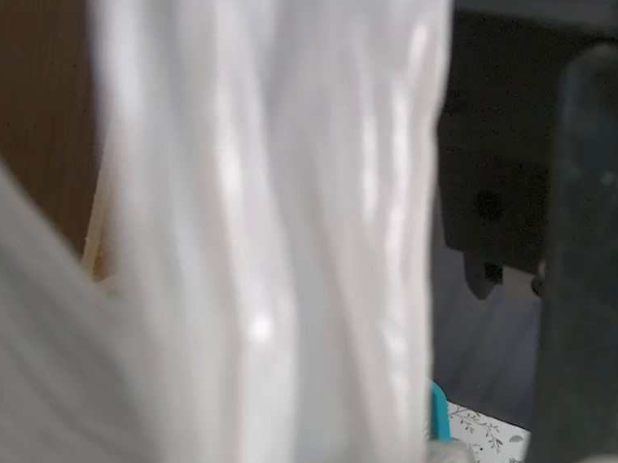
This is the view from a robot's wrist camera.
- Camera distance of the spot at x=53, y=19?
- The spot at x=53, y=19 is at a depth of 32.2 cm.
